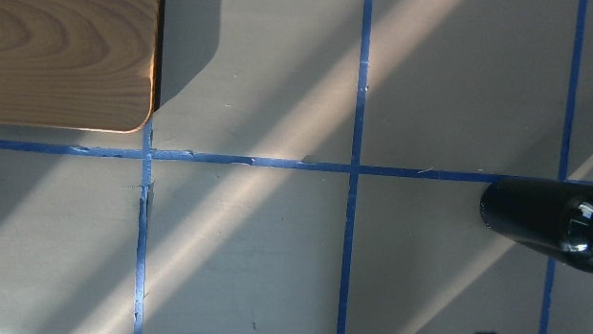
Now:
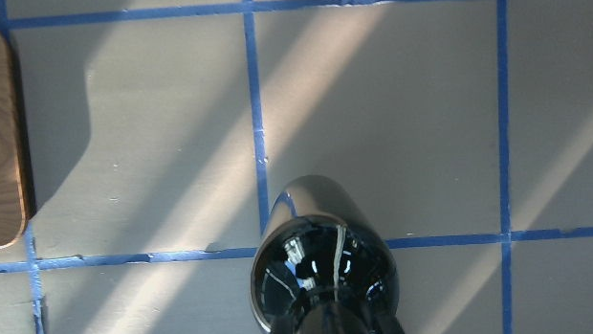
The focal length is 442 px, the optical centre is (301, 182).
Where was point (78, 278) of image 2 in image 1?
[186, 170]
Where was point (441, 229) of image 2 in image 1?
[508, 170]
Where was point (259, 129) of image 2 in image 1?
[365, 62]
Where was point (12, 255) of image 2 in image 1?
[131, 142]
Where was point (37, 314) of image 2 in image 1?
[144, 198]
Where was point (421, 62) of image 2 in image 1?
[511, 24]
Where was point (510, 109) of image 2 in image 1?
[580, 75]
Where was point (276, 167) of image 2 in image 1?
[374, 96]
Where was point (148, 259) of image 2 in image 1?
[251, 162]
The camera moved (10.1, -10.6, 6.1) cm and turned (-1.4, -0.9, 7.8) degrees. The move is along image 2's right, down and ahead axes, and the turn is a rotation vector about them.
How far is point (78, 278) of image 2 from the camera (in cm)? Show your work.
Same point in image 1: (186, 170)
Lens distortion: small
With the camera's turn undone = (186, 170) rotated by (1.4, 0.9, -7.8) degrees = (192, 174)
Shift in x = 192 - 78 = 114 px
Pixels from centre = 192 - 301 = -109 px
Depth = (focal length * move right - pixels from centre * move ahead) / shift = (442 * 10.1 - (-109) * 6.1) / 114 = (4464.2 - (-664.9)) / 114 = 5129.1 / 114 = 45.0 cm
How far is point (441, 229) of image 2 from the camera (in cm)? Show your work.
Same point in image 1: (508, 170)
Lens distortion: small
With the camera's turn undone = (508, 170) rotated by (1.4, 0.9, -7.8) degrees = (513, 130)
Shift in y = 130 - 229 = -99 px
Pixels from centre = 130 - 182 = -52 px
Depth = (focal length * move down - pixels from centre * move ahead) / shift = (442 * (-10.6) - (-52) * 6.1) / (-99) = (-4685.2 - (-317.2)) / (-99) = -4368 / (-99) = 44.1 cm
